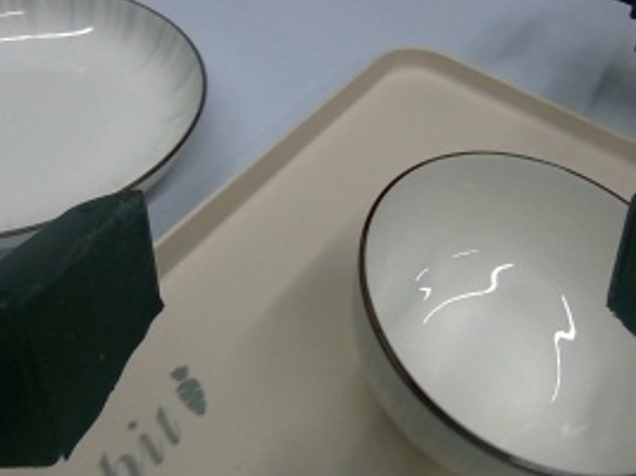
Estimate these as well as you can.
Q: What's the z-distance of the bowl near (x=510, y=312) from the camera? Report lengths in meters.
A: 0.205
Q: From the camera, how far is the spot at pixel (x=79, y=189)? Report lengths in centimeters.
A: 23.5
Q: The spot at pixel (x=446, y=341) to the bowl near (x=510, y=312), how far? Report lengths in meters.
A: 0.028
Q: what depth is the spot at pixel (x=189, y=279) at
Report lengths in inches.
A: 8.5
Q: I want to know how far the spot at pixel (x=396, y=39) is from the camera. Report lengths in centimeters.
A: 35.7
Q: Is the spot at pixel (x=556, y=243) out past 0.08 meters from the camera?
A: yes
